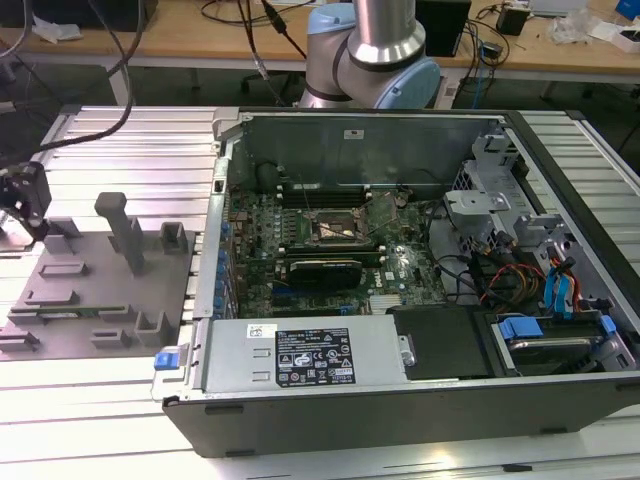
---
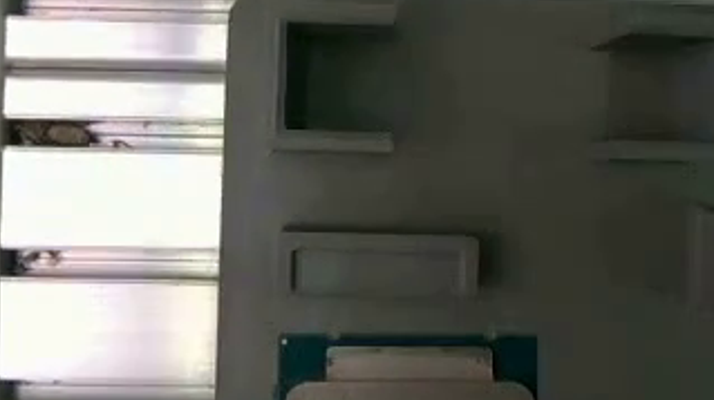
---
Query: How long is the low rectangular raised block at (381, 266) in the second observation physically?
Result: roughly 5cm
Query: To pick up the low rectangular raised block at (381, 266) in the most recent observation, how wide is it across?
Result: roughly 2cm
